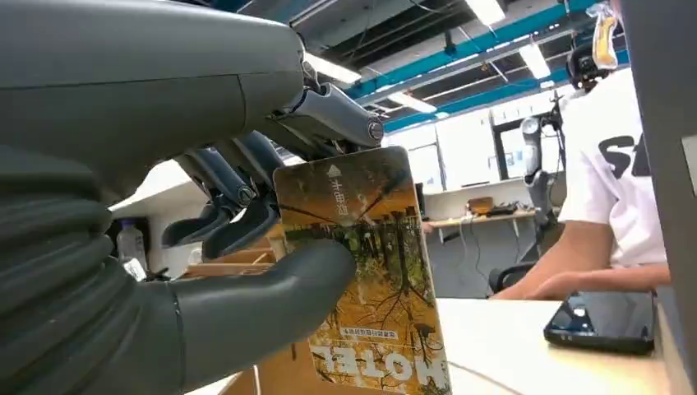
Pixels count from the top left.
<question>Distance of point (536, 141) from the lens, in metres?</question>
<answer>The camera sees point (536, 141) at a depth of 1.788 metres.</answer>
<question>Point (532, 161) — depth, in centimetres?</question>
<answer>The range from the camera to point (532, 161) is 179.0 centimetres.</answer>
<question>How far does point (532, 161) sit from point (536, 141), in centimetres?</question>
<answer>A straight line from point (536, 141) to point (532, 161) would be 10.5 centimetres long.</answer>
